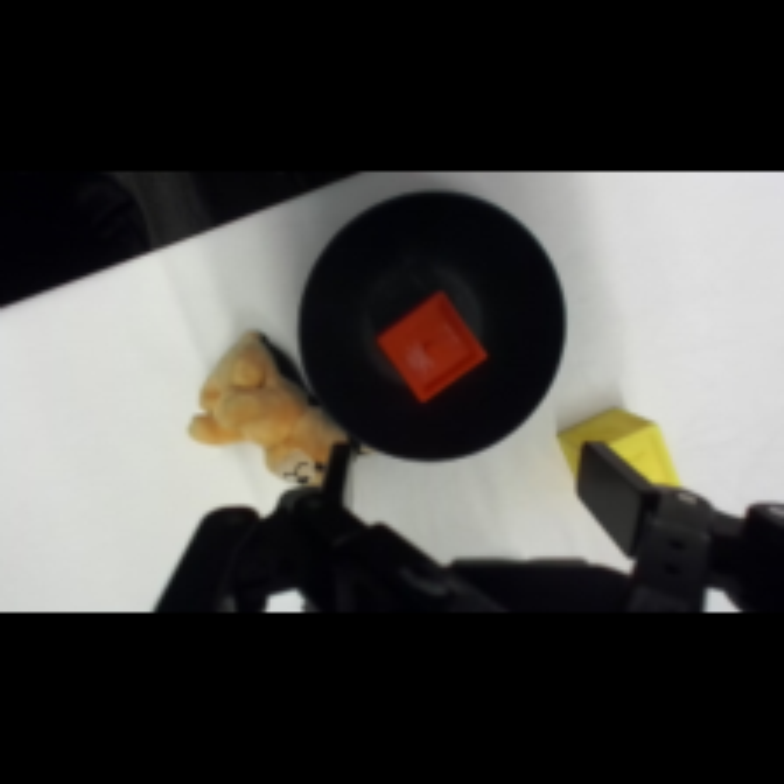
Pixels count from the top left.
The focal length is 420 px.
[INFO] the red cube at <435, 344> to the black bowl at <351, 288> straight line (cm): 7.7
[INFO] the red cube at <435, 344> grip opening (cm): 6.1
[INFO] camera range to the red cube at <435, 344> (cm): 32.8
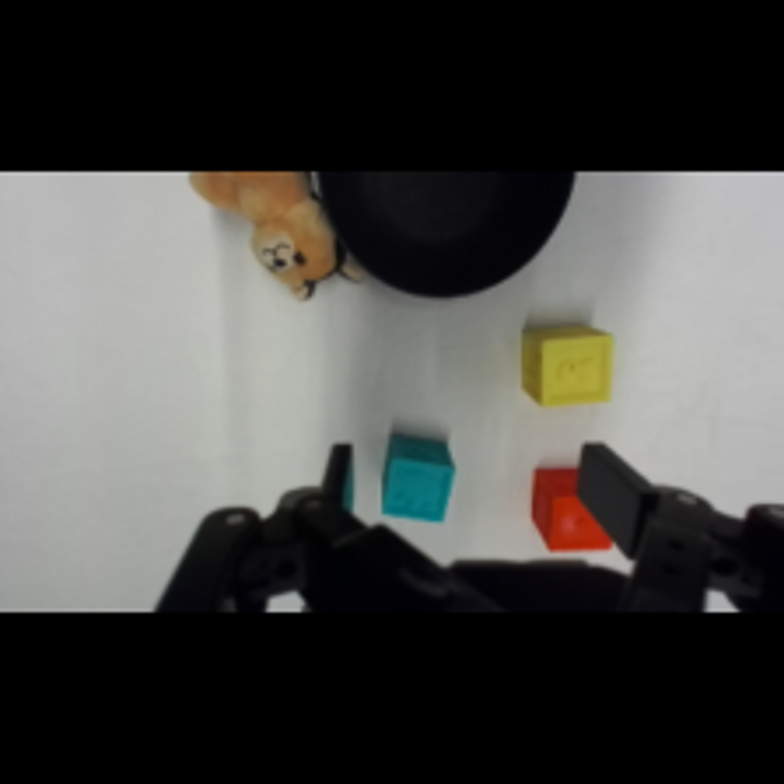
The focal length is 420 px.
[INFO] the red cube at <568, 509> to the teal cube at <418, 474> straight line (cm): 13.6
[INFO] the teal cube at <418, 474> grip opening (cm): 5.5
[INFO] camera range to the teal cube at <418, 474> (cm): 36.9
